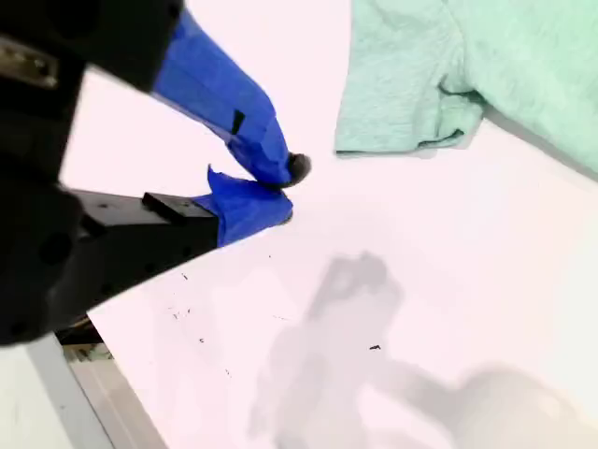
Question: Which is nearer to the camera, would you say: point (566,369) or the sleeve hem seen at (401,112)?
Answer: Point (566,369).

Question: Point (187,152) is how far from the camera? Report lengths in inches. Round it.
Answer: 9in.

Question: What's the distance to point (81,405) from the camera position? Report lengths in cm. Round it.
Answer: 29cm.

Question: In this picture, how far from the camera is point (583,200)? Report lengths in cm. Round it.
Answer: 12cm.

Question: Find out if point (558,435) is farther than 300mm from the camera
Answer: No.

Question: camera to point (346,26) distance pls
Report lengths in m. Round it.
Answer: 0.17m.

